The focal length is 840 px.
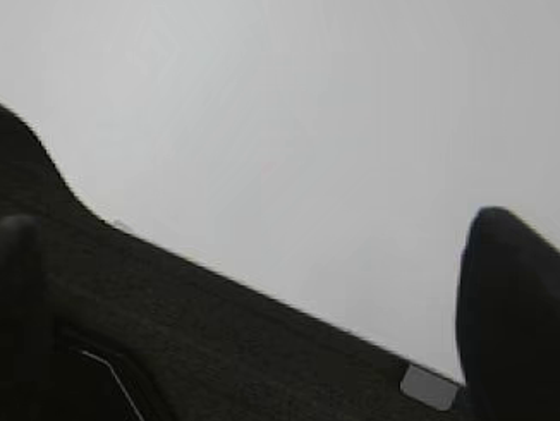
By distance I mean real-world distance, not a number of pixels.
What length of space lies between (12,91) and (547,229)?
0.201 meters

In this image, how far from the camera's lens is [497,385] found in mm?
111

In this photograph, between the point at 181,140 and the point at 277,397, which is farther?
the point at 277,397

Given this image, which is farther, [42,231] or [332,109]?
[42,231]

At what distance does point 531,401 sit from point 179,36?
0.241 metres

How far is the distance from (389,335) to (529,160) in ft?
0.269

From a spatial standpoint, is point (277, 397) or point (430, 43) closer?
point (430, 43)

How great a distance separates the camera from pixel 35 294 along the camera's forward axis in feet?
0.382

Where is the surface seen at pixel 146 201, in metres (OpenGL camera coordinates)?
(-0.048, 0.003, -0.305)

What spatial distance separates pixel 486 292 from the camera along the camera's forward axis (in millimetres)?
112

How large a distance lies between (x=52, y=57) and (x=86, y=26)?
0.057 ft

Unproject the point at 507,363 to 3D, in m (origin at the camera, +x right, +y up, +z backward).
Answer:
(0.028, -0.018, -0.107)

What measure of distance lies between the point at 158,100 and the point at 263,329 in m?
0.710

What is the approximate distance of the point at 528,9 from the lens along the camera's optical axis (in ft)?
1.050

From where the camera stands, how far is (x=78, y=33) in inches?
12.38

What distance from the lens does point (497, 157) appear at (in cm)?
31.1

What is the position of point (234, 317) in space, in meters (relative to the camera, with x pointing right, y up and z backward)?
(-0.053, -0.122, -1.000)

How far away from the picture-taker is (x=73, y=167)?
1.005 feet

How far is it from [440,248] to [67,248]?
30.07 inches

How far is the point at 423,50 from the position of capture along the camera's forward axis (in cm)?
31.6

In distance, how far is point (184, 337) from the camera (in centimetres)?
99.7
